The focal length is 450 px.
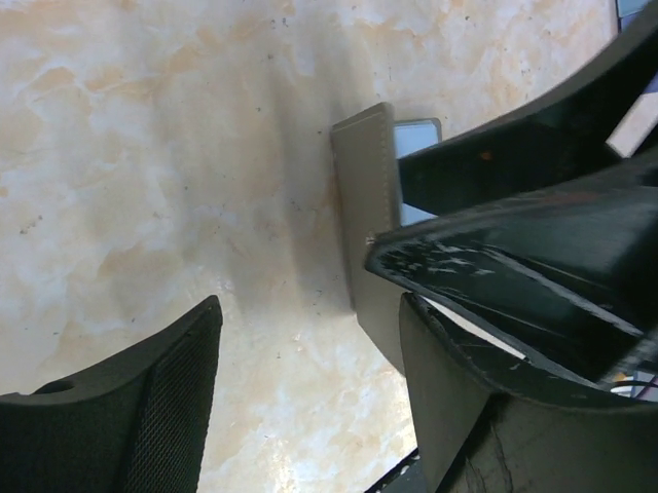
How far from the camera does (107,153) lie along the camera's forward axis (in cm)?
16.8

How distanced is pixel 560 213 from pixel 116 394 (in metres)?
0.116

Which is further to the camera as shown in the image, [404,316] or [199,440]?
[404,316]

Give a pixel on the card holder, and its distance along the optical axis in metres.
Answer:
(369, 185), 0.197 metres

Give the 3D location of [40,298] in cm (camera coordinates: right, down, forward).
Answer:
(-10.5, 1.9, 15.7)

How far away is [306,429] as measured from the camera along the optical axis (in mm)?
237

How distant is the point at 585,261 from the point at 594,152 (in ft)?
0.214

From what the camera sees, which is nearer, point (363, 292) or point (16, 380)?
point (16, 380)

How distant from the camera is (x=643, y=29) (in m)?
0.155

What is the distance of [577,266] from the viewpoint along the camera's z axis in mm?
133

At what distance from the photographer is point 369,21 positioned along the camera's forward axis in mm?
244

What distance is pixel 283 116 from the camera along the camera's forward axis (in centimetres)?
21.4

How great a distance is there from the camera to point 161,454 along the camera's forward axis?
0.278ft

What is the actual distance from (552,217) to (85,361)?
171mm

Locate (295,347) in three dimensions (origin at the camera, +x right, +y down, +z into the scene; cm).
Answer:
(-1.8, 5.2, 22.9)

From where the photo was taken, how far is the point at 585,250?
0.425ft

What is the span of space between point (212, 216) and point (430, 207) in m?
0.096
